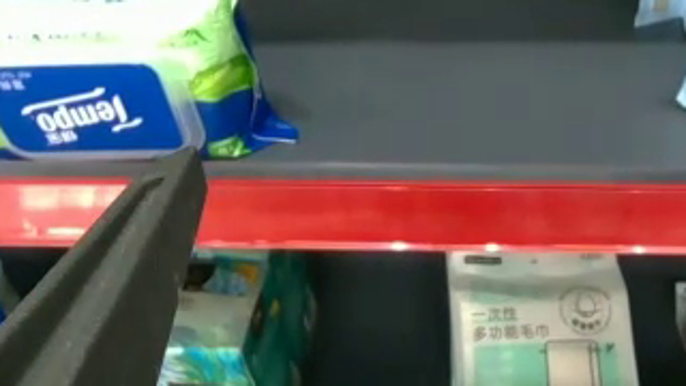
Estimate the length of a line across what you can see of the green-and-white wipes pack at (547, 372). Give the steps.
Actual span ≈ 16.8 cm
Edge pixels: (453, 377), (635, 368)
Span in the image = √((635 - 453)² + (377 - 368)²) = 182 px
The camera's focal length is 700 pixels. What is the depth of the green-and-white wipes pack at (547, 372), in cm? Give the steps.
Depth = focal length · actual span / span in the image = 700 · 16.8 / 182 = 64.6 cm
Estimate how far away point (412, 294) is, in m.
0.79
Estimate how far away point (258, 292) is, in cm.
57.2
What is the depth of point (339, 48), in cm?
47.0
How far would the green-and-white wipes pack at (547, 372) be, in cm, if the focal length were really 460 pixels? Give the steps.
Depth = focal length · actual span / span in the image = 460 · 16.8 / 182 = 42.5 cm
